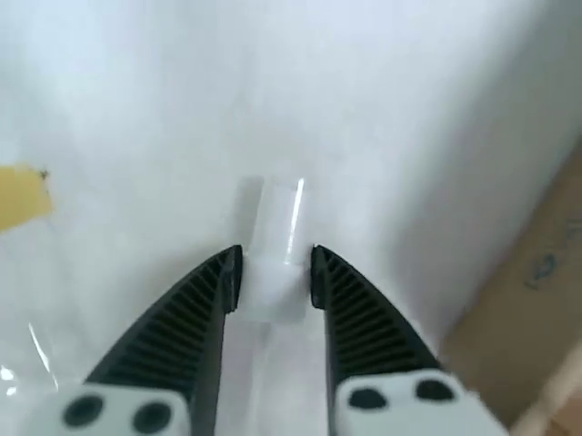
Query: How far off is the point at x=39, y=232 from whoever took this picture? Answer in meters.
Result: 0.145 m.
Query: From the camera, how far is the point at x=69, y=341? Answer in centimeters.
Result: 14.3 cm.
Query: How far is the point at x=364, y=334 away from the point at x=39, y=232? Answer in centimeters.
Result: 11.9 cm.
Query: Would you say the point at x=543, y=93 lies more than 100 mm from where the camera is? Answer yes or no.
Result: Yes.
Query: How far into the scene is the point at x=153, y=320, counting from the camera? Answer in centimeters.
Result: 9.9 cm.
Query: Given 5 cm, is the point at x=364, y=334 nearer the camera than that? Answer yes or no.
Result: No.
